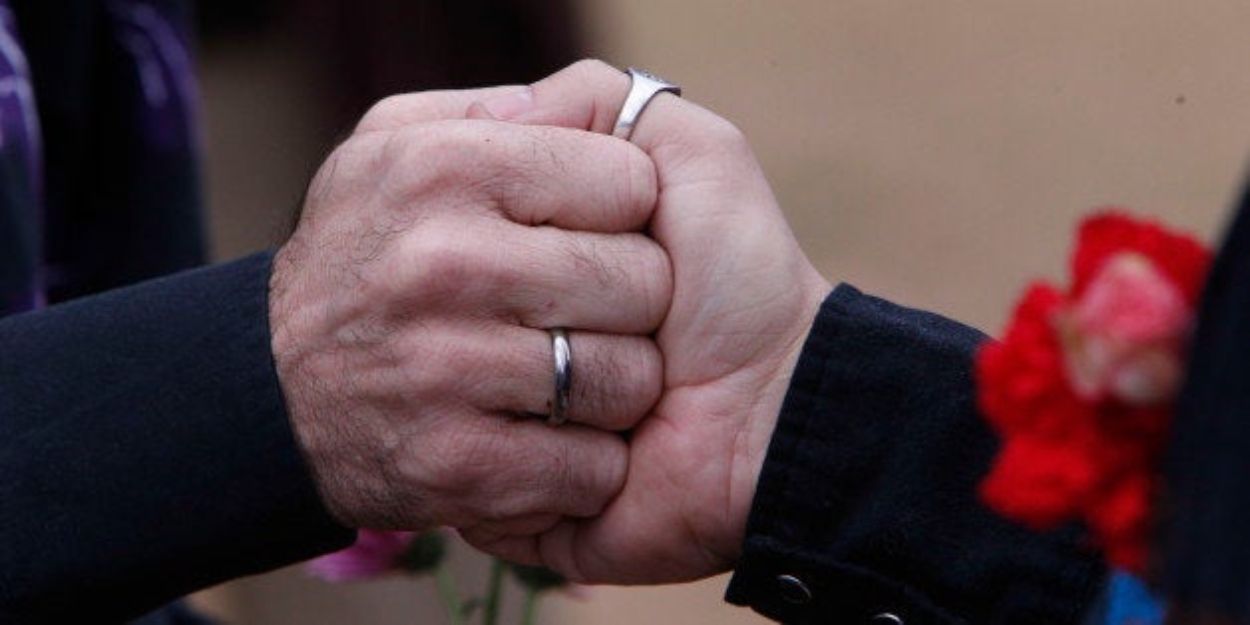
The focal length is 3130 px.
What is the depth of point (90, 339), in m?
0.766
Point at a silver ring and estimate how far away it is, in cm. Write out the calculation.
Pixel: (560, 377)
Endpoints: (558, 424), (562, 329)
Size in the image = √((562 - 558)² + (424 - 329)²) = 95 px
True size ≈ 2.3 cm
Distance from the camera = focal length · true size / size in the image = 3130 · 2.3 / 95 = 75.8 cm
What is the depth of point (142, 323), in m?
0.764
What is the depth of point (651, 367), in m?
0.776
